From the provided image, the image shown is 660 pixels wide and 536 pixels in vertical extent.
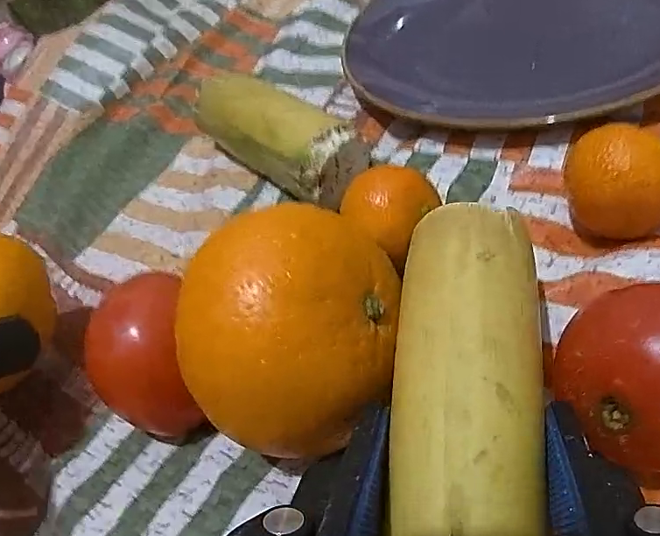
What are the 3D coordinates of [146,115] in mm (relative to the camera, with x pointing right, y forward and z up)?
(-117, 315, 93)

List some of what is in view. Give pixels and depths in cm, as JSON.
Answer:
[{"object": "orange", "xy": [290, 329], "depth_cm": 11.9}, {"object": "tomato", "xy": [141, 351], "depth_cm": 14.9}, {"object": "plate", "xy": [539, 27], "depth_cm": 22.9}]

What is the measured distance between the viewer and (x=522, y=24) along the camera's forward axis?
23.6 cm

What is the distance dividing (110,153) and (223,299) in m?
0.21

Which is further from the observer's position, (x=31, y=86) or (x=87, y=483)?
(x=31, y=86)

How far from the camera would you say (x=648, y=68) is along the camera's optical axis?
6.93 inches

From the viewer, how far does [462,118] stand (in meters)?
0.20

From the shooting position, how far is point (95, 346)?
0.518ft

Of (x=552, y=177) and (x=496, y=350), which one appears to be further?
(x=552, y=177)

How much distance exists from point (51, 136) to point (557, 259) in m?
0.38

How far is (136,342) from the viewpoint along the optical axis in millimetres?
150

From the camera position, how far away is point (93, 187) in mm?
279

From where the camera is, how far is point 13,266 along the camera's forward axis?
17.0cm

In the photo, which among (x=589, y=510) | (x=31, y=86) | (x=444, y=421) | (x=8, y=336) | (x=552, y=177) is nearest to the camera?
(x=589, y=510)

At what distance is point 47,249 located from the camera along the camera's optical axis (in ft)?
0.82

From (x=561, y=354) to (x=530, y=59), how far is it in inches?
6.28

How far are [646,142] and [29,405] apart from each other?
0.809ft

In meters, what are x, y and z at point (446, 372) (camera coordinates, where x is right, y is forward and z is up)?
(0.022, 0.103, -0.020)
